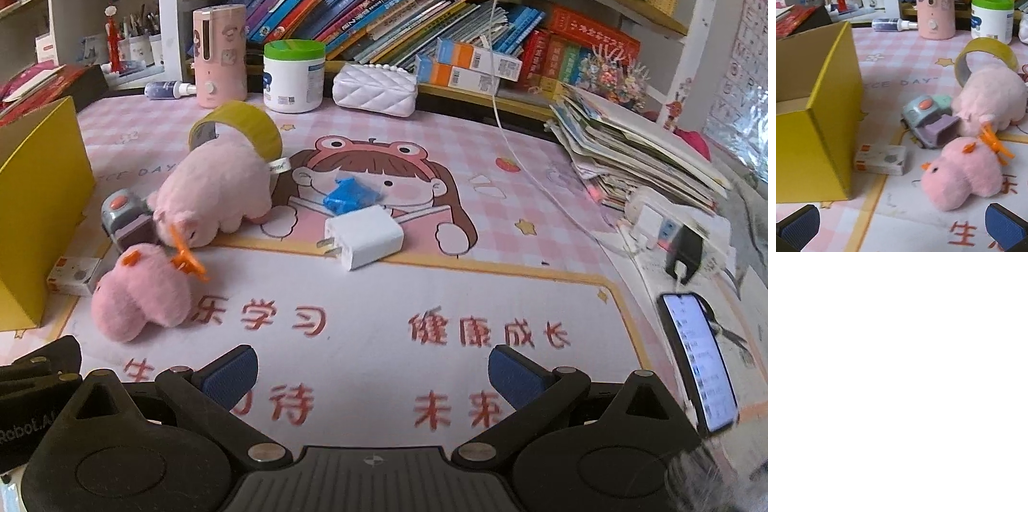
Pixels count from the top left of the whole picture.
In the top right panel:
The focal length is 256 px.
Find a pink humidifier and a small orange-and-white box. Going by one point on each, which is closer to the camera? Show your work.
Pink humidifier: pixel (934, 2), depth ~ 46.5 cm
Small orange-and-white box: pixel (880, 160), depth ~ 27.4 cm
Depths: 27.4 < 46.5
Closer to the camera: small orange-and-white box
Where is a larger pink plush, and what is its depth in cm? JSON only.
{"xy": [991, 99], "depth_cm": 25.8}
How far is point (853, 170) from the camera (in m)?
0.28
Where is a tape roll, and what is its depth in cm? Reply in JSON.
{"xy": [985, 55], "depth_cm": 32.6}
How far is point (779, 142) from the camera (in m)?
0.19
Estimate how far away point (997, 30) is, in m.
0.46
